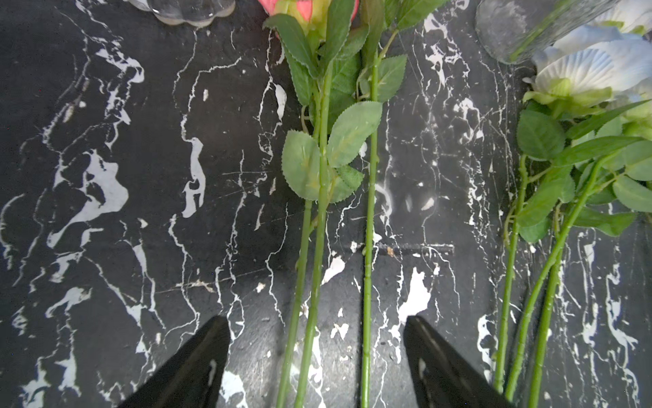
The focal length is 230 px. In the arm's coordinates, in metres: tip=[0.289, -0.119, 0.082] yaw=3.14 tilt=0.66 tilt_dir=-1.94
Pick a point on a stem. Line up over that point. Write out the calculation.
Stem: pixel (324, 186)
Going straight down, the gripper lands at: (295, 291)
Error right in the image ≈ 0.017 m
Error up in the image ≈ 0.066 m
Image right, in the arm's axes = (cos(yaw), sin(yaw)) = (cos(3.14), sin(3.14)) = (-1.000, 0.002)
Image up, in the arm's axes = (-sin(yaw), cos(yaw)) = (-0.002, -1.000)
Move = error right × image right + error up × image up = 0.017 × (-1.000, 0.002) + 0.066 × (-0.002, -1.000) = (-0.017, -0.066) m
Target = tip + move = (0.289, -0.119) + (-0.017, -0.066) = (0.272, -0.185) m
Distance to move = √((-0.017)² + (-0.066)²) = 0.068 m
Already lined up (within 0.02 m)? 0.068 ≥ 0.02, so no
